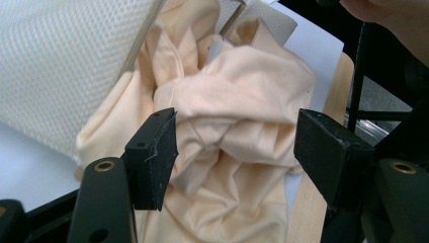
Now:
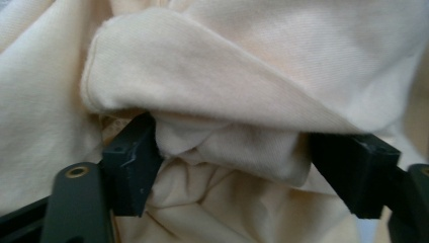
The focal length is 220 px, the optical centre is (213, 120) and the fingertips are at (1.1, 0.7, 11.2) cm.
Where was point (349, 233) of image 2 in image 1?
[281, 194]
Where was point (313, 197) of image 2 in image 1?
[264, 167]
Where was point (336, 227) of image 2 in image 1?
[274, 189]
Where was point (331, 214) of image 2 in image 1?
[272, 178]
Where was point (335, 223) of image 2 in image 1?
[274, 185]
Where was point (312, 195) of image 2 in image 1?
[263, 166]
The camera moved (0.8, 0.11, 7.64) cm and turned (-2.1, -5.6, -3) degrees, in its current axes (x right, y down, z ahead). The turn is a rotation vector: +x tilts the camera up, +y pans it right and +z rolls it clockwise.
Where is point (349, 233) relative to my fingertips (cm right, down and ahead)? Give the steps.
Match in image 1: (281, 194)
Lens distortion: small
Without the rotation = (281, 194) rotated by (2.1, 5.6, 3) degrees = (300, 192)
Disparity in x = 300 - 349 = -49 px
Pixels from centre = 300 - 213 = 87 px
Depth = (focal length * move right - pixels from centre * move ahead) / disparity = (220 * 0.8 - 87 * 7.64) / (-49) = (176 - 664.68) / (-49) = -488.68 / (-49) = 10.0 cm
Right of the camera: about 6.3 cm
Down from the camera: about 5.2 cm
Offset = (right, down, depth) - fingertips = (6.3, 5.2, 10.0) - (1.1, 0.7, 11.2) = (5.2, 4.5, -1.2) cm
Between the fingers? no
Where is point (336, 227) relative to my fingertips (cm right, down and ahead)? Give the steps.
Match in image 1: (274, 189)
Lens distortion: small
Without the rotation = (274, 189) rotated by (2.1, 5.6, 3) degrees = (293, 186)
Disparity in x = 293 - 336 = -43 px
Pixels from centre = 293 - 213 = 80 px
Depth = (focal length * move right - pixels from centre * move ahead) / disparity = (220 * 0.8 - 80 * 7.64) / (-43) = (176 - 611.2) / (-43) = -435.2 / (-43) = 10.1 cm
Right of the camera = (x - centre x) * depth / focal length = (336 - 213) * 10.1 / 220 = 5.6 cm
Down from the camera = (y - centre y) * depth / focal length = (227 - 120) * 10.1 / 220 = 4.9 cm
Offset = (right, down, depth) - fingertips = (5.6, 4.9, 10.1) - (1.1, 0.7, 11.2) = (4.5, 4.2, -1.1) cm
Between the fingers? no
